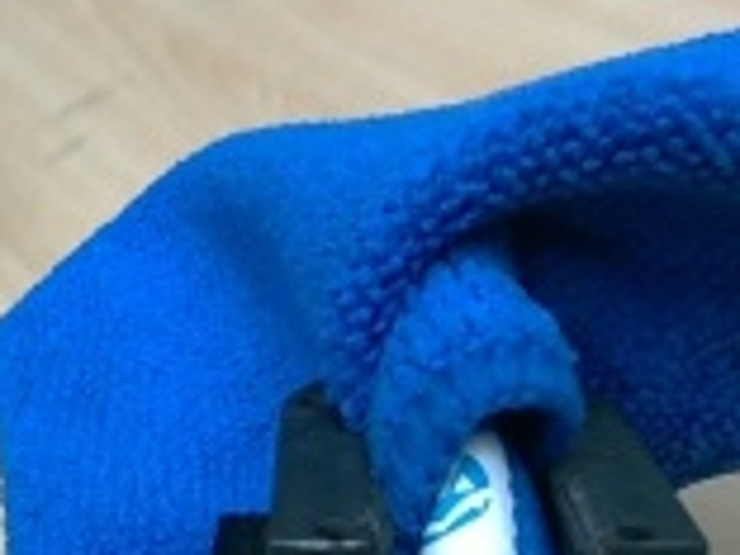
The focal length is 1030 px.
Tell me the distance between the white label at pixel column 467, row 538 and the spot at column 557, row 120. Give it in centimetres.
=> approx. 3.6 centimetres
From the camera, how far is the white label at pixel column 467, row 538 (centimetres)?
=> approx. 7.8 centimetres
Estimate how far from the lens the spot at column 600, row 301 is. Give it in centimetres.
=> approx. 10.6 centimetres
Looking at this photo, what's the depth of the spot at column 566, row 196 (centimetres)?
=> approx. 9.2 centimetres
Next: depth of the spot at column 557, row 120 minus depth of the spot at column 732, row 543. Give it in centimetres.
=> approx. -13.0 centimetres
